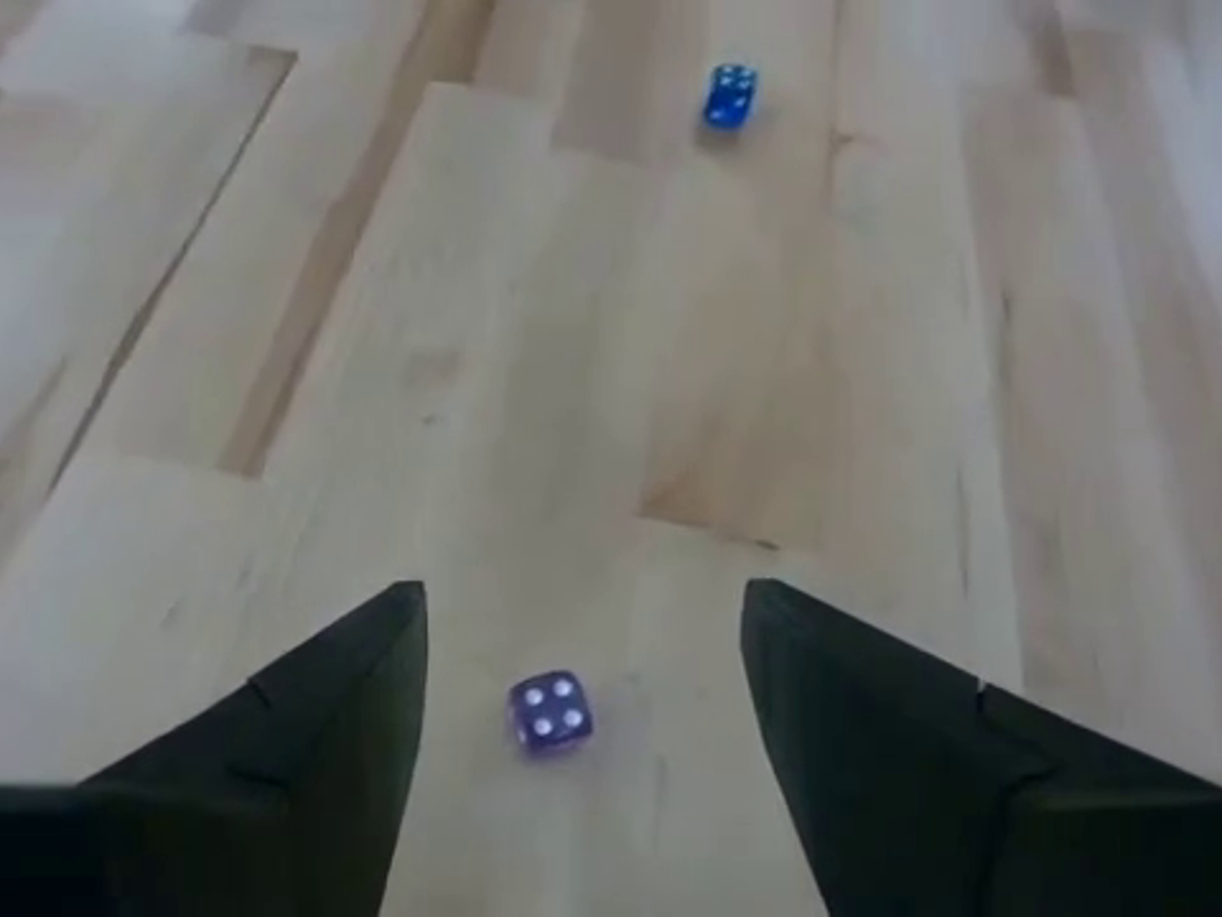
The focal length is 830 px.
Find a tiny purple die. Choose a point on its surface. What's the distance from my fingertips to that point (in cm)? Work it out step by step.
Where the fingertips would meet: pixel (592, 609), depth ≈ 11.0 cm
Tiny purple die: pixel (548, 714), depth ≈ 15.9 cm
Forward = object depth − fingertip depth = 15.9 − 11.0 = 4.9 cm
Right of the fingertips ≈ -0.4 cm
Down from the fingertips ≈ 2.9 cm
Distance = √(forward² + right² + down²) = √(4.9² + (-0.4)² + 2.9²) = 5.7 cm
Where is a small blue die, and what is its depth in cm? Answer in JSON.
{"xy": [729, 95], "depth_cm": 26.0}
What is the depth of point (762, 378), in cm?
21.7
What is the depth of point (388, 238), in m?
0.23
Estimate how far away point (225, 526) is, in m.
0.18
